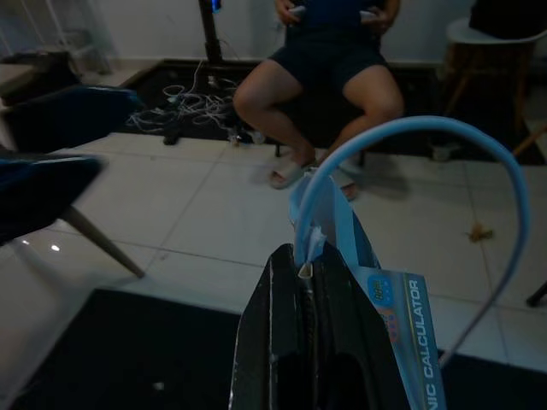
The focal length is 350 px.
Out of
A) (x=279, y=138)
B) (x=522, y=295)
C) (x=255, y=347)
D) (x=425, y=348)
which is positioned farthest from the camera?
(x=279, y=138)

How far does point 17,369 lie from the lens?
3.042 ft

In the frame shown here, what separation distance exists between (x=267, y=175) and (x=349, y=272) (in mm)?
1323

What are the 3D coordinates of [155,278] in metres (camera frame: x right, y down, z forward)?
(-0.377, 0.245, 1.081)

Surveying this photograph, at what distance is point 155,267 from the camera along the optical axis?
1115 millimetres

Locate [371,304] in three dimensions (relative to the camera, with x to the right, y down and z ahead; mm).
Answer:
(21, 23, 75)

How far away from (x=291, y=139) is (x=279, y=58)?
0.281m

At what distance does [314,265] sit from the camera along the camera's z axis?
0.087 meters

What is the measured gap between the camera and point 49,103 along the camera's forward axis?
168mm

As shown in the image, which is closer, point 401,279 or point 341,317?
point 341,317

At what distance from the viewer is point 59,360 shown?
36.74 inches

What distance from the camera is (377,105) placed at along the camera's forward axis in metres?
1.030

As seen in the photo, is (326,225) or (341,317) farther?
(326,225)

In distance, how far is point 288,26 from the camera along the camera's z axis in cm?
125.1

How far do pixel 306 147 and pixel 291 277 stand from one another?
4.163 ft

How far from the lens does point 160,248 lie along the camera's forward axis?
3.838 feet

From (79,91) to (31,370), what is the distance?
3.479 feet

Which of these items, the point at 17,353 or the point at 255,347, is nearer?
the point at 255,347

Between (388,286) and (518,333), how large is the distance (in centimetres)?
97.7

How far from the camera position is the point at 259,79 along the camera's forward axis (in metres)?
1.124

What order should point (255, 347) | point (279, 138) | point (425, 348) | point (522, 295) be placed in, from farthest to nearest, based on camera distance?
point (279, 138) → point (522, 295) → point (425, 348) → point (255, 347)

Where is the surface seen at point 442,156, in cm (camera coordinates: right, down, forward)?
(65.5, -17.2, 135.8)

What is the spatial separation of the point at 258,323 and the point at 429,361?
0.064m
